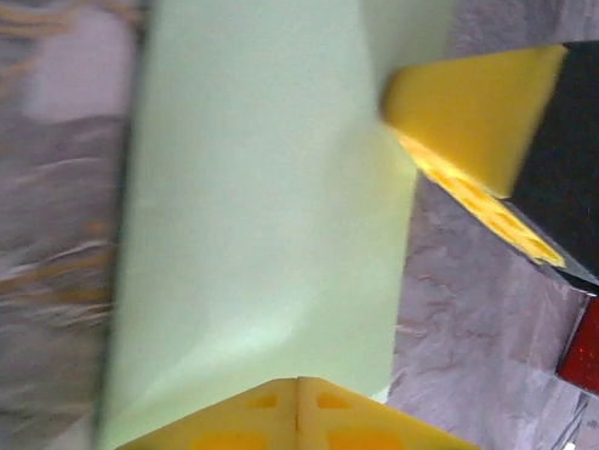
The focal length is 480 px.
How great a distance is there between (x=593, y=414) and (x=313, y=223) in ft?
2.214

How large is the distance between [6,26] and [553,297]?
350 millimetres

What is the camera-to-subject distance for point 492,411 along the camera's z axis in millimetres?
292

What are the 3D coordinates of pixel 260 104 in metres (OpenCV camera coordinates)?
(-0.008, -0.024, 0.097)

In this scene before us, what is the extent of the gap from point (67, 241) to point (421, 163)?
0.098m

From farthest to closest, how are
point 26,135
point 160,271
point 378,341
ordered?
point 378,341
point 160,271
point 26,135

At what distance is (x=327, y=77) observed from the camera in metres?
0.110

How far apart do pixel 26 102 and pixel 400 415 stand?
7.2 centimetres

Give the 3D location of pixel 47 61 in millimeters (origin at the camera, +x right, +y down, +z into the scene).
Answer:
(-36, -23, 67)

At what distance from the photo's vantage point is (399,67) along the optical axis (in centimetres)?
12.9

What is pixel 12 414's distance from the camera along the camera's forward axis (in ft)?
0.248

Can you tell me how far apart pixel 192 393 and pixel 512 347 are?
24.0cm

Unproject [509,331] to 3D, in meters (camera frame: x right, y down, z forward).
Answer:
(0.120, 0.061, 0.274)

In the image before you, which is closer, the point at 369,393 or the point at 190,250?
the point at 190,250

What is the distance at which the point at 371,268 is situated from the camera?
0.477 feet

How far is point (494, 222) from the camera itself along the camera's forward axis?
0.454ft

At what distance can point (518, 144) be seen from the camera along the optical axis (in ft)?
0.343

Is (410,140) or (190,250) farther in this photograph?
(410,140)

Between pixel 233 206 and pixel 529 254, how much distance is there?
0.091 m

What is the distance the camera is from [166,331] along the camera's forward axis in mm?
95

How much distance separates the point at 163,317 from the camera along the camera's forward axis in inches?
3.67

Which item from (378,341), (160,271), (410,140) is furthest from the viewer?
(378,341)

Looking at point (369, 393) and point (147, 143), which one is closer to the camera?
point (147, 143)
